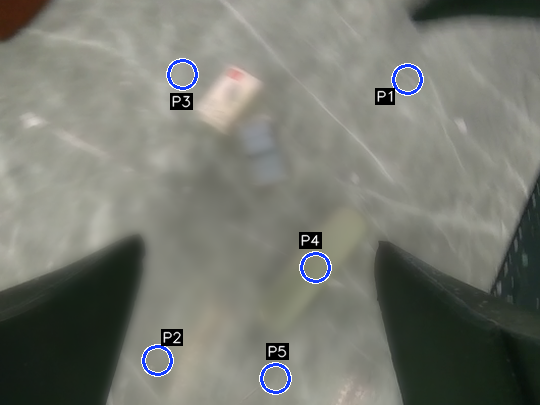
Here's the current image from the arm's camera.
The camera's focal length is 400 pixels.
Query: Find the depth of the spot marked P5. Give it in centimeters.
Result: 30.0
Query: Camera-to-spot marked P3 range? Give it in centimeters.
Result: 36.8
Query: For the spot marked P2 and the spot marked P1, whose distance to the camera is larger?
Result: spot marked P1
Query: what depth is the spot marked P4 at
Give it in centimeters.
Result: 29.1
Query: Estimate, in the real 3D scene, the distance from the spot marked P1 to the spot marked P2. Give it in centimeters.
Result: 31.8
